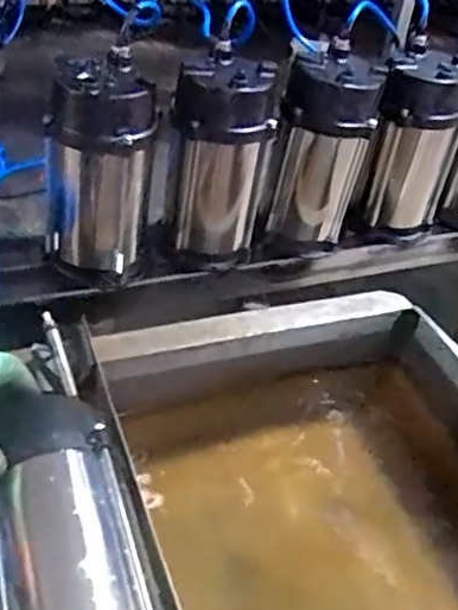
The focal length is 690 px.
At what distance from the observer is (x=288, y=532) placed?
0.802 meters

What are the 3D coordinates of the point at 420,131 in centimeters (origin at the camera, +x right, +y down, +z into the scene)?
(24.6, -22.4, 88.6)

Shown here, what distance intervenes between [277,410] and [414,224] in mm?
354

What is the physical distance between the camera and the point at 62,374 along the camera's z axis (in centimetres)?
72.4

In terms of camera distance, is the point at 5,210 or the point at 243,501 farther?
the point at 5,210

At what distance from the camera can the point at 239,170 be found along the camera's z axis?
3.033 ft

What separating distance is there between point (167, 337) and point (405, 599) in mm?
382

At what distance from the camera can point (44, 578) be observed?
0.471 metres

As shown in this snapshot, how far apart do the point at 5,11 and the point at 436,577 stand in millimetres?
1349

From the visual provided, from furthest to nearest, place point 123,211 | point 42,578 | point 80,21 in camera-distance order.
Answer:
point 80,21 > point 123,211 > point 42,578

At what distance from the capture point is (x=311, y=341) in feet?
2.834

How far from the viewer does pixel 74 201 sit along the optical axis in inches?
31.64

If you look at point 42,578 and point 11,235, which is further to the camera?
point 11,235

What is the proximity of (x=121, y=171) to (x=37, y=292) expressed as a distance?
0.192m

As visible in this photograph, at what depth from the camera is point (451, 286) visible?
4.046 ft

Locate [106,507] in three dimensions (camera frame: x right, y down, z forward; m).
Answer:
(-0.090, 0.147, 0.510)

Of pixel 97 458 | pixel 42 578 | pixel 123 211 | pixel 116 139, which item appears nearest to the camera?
pixel 42 578

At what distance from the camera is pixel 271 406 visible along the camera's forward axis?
873 mm

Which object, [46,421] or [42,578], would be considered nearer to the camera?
[42,578]

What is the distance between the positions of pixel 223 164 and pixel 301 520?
456 mm

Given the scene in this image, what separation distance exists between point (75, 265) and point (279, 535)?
401 millimetres

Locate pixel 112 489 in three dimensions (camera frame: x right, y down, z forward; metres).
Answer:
(-0.088, 0.138, 0.524)

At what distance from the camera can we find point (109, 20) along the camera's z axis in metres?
1.541
